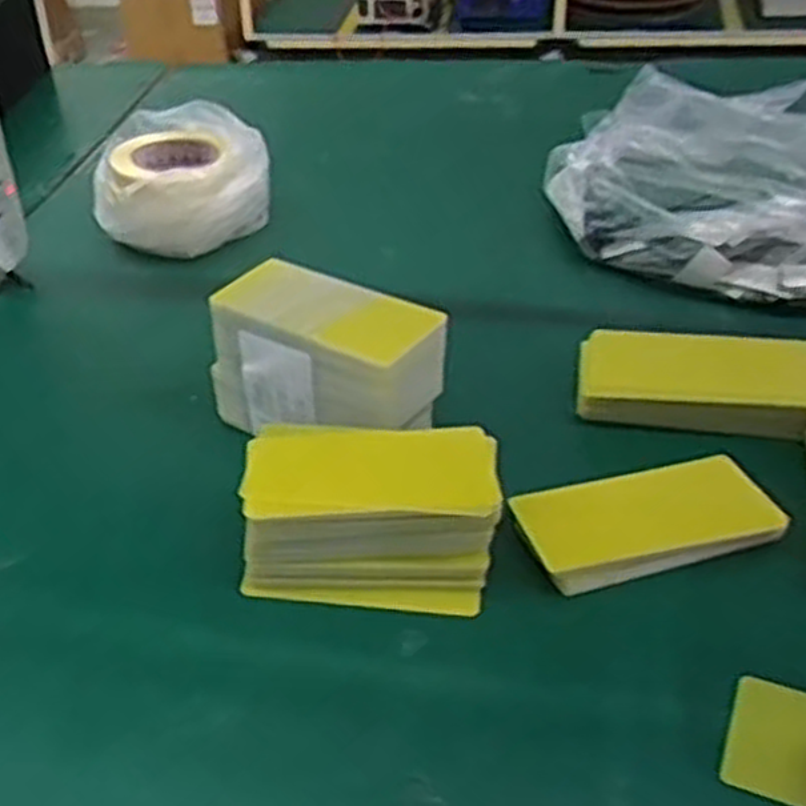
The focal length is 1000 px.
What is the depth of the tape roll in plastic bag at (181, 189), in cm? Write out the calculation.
Endpoints: (92, 179), (269, 179)
True size: about 17.2 cm
Size in the image = 269 - 92 = 177 px
Depth = focal length * true size / size in the image = 1000 * 17.2 / 177 = 97.2 cm
